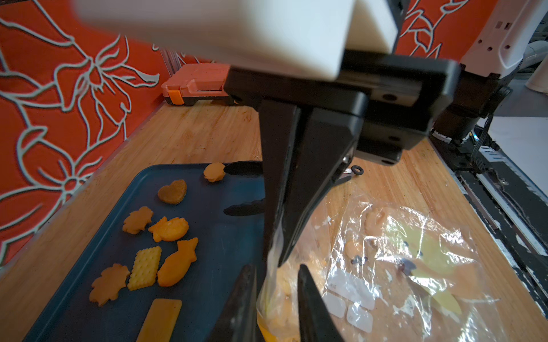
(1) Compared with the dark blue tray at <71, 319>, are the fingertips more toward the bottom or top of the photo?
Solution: The fingertips are nearer the top of the photo than the dark blue tray at <71, 319>.
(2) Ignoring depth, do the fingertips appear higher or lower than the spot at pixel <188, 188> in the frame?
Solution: The fingertips are lower in the frame.
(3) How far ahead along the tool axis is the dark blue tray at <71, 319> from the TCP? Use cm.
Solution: 6.5 cm in the pointing direction.
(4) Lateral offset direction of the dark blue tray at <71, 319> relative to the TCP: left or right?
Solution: Going by the photo, left.
